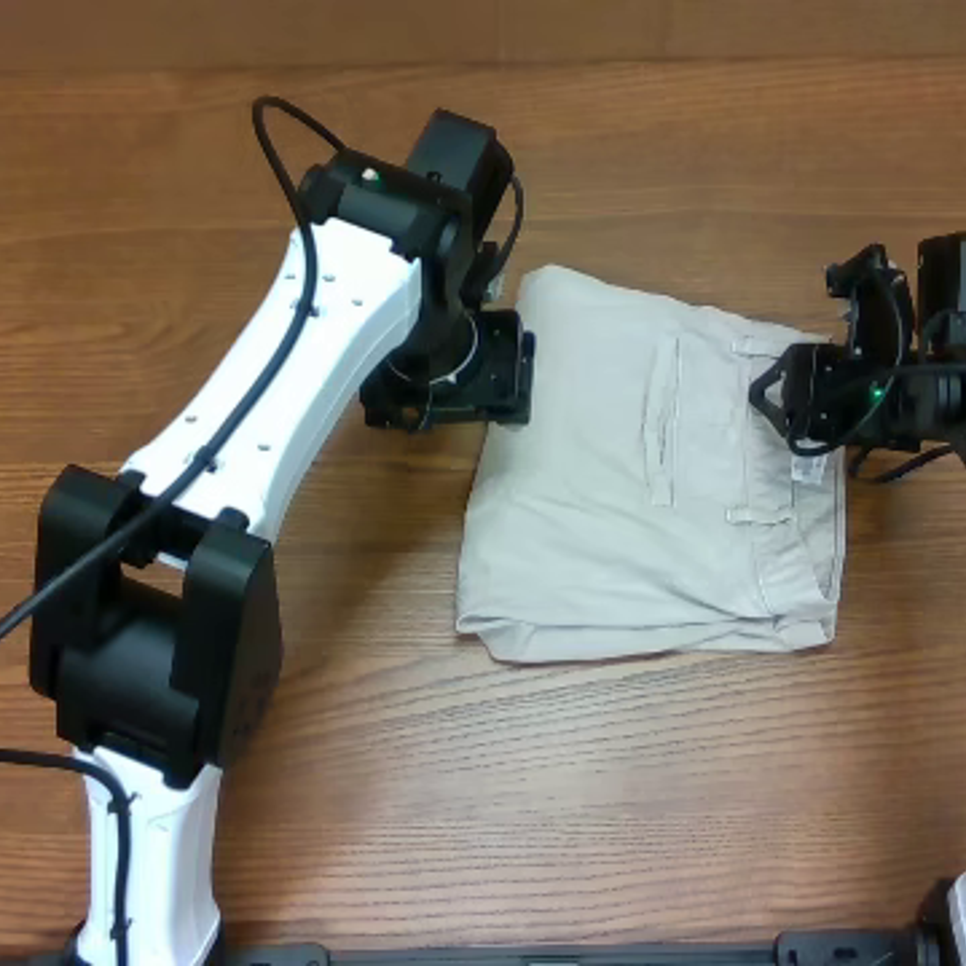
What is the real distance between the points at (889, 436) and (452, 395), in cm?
29.4
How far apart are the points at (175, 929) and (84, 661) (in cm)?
20.1
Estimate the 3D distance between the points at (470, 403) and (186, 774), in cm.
31.2
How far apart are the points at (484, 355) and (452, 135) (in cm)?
14.3
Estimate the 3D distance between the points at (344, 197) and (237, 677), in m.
0.242
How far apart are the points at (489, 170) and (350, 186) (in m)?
0.127
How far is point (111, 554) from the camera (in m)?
0.537
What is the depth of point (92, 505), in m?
0.484
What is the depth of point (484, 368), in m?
0.765
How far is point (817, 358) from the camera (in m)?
0.825
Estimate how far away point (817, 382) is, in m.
0.826
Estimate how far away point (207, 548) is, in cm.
47.8
